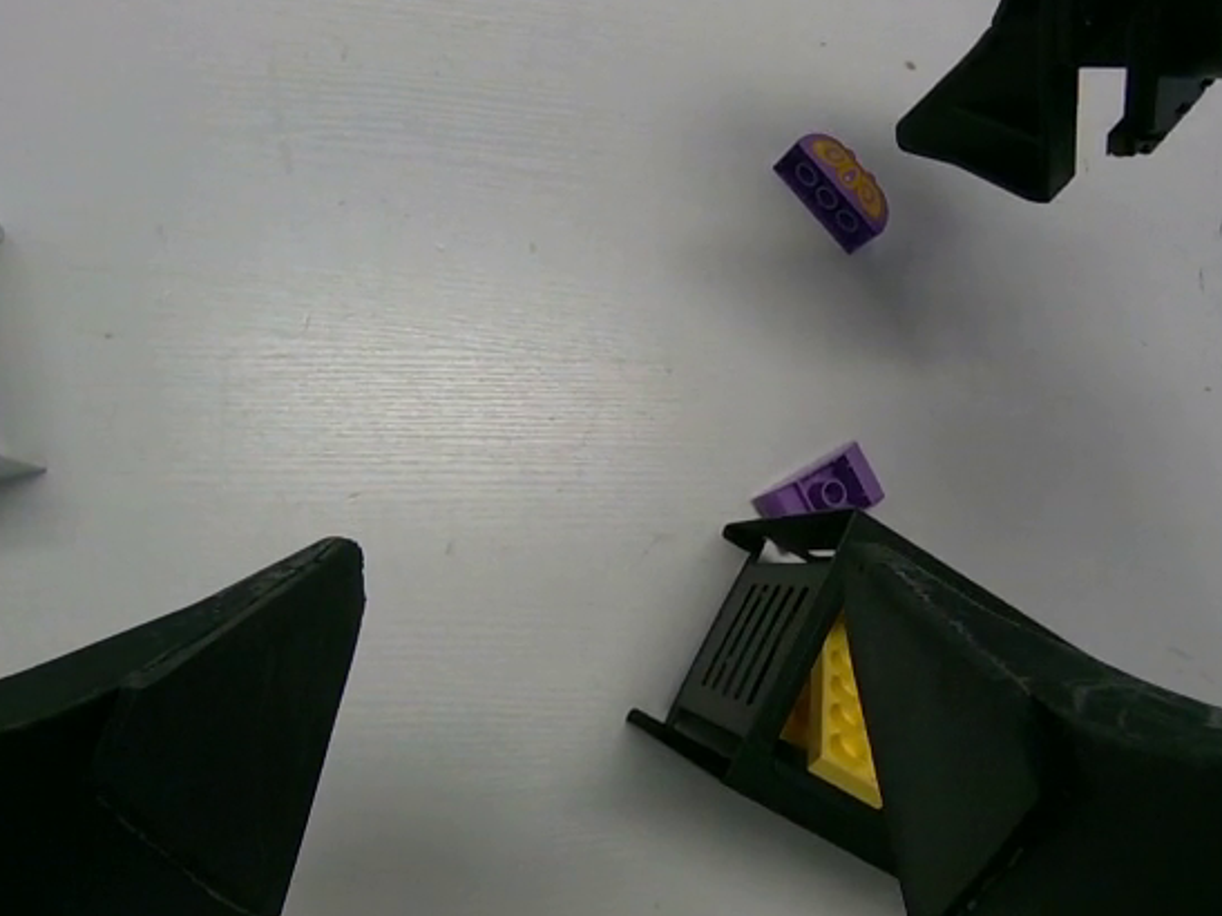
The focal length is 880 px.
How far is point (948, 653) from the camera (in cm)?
10.0
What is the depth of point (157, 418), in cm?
37.7
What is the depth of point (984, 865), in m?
0.090
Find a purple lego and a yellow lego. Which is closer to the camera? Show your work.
Purple lego: at (818, 168), depth ≈ 44.6 cm
Yellow lego: at (838, 749), depth ≈ 32.4 cm
Compare the depths: 32.4 < 44.6
Answer: yellow lego
